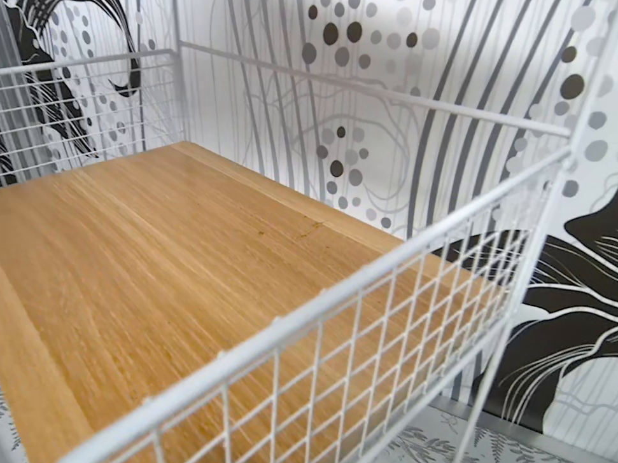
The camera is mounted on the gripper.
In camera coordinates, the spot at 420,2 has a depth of 14 inches.
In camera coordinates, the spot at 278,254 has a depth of 9 inches.
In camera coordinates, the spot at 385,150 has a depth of 16 inches.
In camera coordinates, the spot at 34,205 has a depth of 10 inches.
